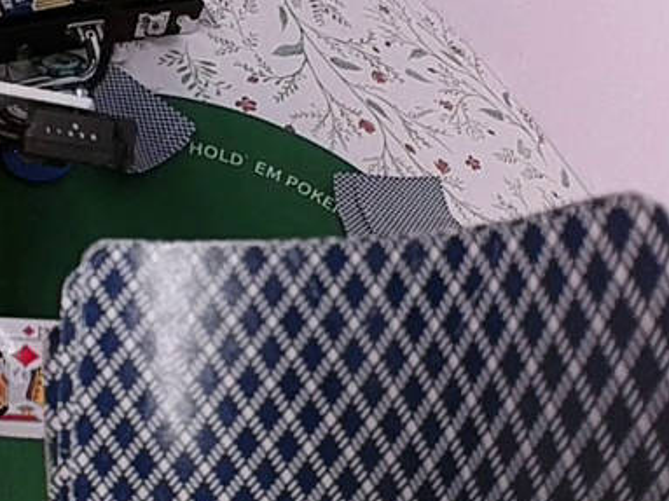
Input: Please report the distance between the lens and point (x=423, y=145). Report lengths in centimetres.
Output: Around 51 centimetres
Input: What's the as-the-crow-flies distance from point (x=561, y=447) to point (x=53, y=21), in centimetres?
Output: Around 42 centimetres
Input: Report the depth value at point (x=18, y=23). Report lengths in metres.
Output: Around 0.35 metres
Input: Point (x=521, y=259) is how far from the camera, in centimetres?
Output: Around 5 centimetres
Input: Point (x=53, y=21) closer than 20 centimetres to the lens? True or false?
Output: False
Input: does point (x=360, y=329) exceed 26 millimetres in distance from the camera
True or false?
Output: True
